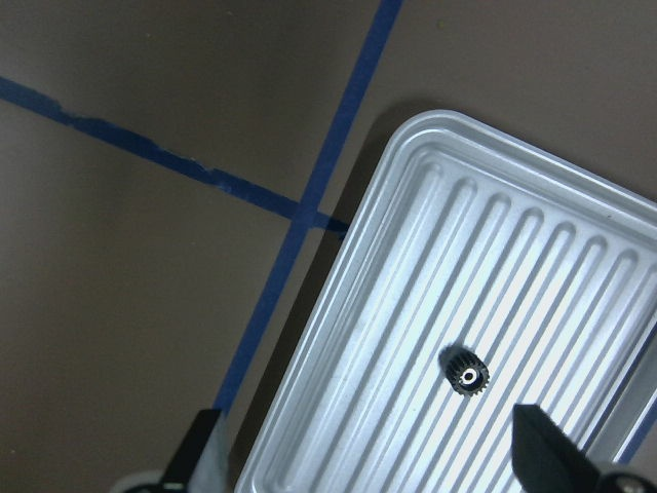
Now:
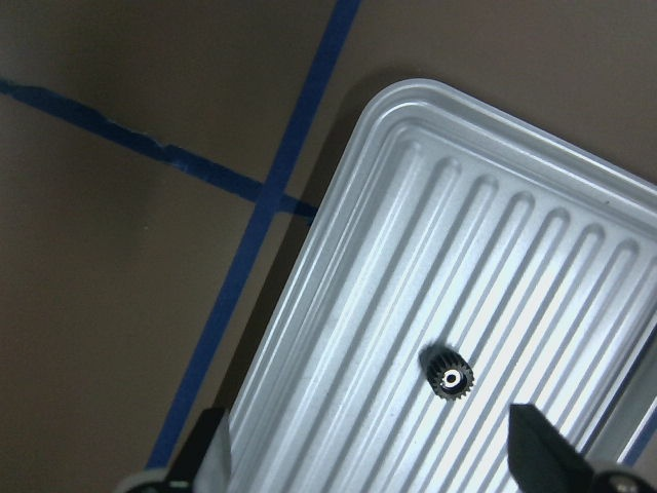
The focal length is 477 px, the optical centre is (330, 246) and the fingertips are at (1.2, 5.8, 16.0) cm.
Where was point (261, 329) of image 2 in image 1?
[297, 332]
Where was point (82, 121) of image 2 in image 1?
[136, 149]
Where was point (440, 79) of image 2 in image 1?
[459, 110]
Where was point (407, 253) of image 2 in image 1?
[428, 263]
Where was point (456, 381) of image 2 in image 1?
[473, 379]
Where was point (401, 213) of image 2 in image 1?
[423, 227]
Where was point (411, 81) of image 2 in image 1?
[432, 112]
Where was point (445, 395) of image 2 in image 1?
[463, 392]
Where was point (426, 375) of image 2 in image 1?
[445, 373]
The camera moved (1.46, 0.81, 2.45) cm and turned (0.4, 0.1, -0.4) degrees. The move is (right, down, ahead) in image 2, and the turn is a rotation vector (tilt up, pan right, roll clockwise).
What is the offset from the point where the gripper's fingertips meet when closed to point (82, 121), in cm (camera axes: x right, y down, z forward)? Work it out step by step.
In image 1: (136, 149)
Lens distortion: small
With the camera's turn undone = (136, 149) rotated by (-0.4, -0.1, 0.4) degrees = (136, 151)
Disparity in x = 136 − 82 = 54 px
Pixels from centre = 136 − 330 = -194 px
Depth = (focal length × move right − pixels from centre × move ahead) / disparity = (477 × 1.46 − (-194) × 2.45) / 54 = (696.42 − (-475.3)) / 54 = 1171.72 / 54 = 21.7 cm
Right of the camera = (x − centre x) × depth / focal length = (82 − 330) × 21.7 / 477 = -11.3 cm
Down from the camera = (y − centre y) × depth / focal length = (121 − 246) × 21.7 / 477 = -5.7 cm
Offset = (right, down, depth) − fingertips = (-11.3, -5.7, 21.7) − (1.2, 5.8, 16.0) = (-12.5, -11.5, 5.7) cm
If I closed now, would that point be between the fingertips? no
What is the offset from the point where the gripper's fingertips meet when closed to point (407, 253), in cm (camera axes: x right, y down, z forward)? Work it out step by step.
In image 1: (428, 263)
Lens distortion: small
With the camera's turn undone = (428, 263) rotated by (-0.4, -0.1, 0.4) degrees = (427, 267)
Disparity in x = 427 − 407 = 20 px
Pixels from centre = 427 − 330 = 97 px
Depth = (focal length × move right − pixels from centre × move ahead) / disparity = (477 × 1.46 − 97 × 2.45) / 20 = (696.42 − 237.65) / 20 = 458.77 / 20 = 22.9 cm
Right of the camera = (x − centre x) × depth / focal length = (407 − 330) × 22.9 / 477 = 3.7 cm
Down from the camera = (y − centre y) × depth / focal length = (253 − 246) × 22.9 / 477 = 0.3 cm
Offset = (right, down, depth) − fingertips = (3.7, 0.3, 22.9) − (1.2, 5.8, 16.0) = (2.5, -5.5, 6.9) cm
If I closed now, would that point be between the fingertips? no
